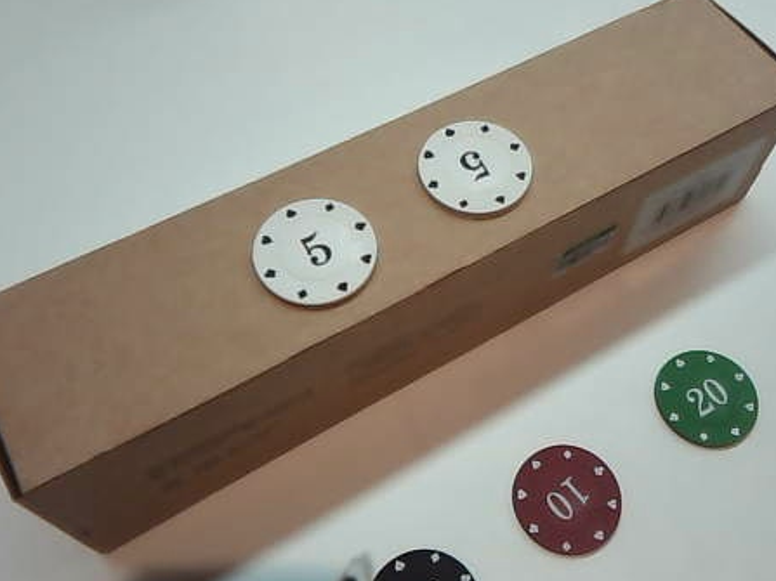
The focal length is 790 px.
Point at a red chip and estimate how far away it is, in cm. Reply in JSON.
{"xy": [563, 489], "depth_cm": 28.1}
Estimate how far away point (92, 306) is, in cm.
23.5
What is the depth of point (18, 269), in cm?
31.4
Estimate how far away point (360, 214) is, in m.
0.25
